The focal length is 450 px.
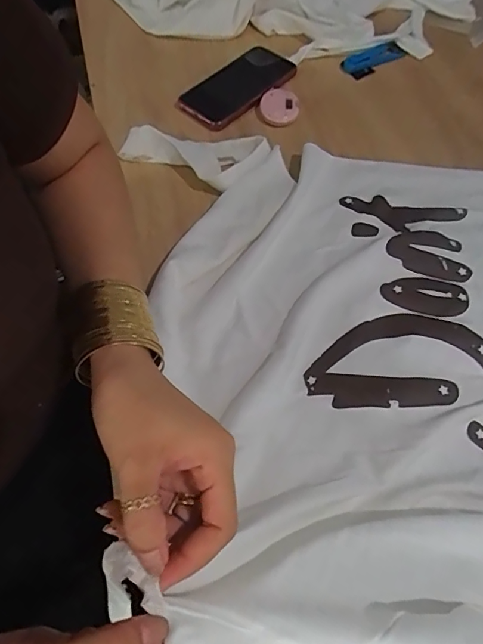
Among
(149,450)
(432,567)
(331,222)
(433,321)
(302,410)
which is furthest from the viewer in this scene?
(331,222)

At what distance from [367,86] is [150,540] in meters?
0.627

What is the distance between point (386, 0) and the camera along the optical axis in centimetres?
70.3

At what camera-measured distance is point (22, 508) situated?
1.219 feet

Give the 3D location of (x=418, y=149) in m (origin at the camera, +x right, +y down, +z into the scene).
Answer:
(0.224, -0.218, 0.573)

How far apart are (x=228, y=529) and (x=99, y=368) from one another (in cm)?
10.9

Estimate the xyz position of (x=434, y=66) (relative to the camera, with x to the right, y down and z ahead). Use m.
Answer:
(0.276, -0.365, 0.646)

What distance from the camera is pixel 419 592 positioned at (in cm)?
29.4

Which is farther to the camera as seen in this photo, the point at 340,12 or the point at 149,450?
the point at 340,12

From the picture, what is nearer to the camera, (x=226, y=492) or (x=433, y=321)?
(x=226, y=492)

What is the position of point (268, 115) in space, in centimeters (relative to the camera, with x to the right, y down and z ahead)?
(3.5, -26.7, 58.5)

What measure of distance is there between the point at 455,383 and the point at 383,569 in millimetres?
192

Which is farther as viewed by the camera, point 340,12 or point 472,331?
point 340,12

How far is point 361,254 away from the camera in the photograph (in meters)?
0.486

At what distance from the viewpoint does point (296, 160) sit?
1.849 feet

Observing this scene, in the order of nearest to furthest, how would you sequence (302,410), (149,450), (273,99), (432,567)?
(149,450) < (432,567) < (302,410) < (273,99)

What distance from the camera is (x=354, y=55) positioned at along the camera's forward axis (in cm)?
64.0

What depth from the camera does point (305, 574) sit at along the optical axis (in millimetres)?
265

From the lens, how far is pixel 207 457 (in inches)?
9.15

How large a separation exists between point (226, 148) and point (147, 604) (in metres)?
0.491

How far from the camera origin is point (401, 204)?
517 millimetres

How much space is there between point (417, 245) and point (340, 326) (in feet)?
0.440
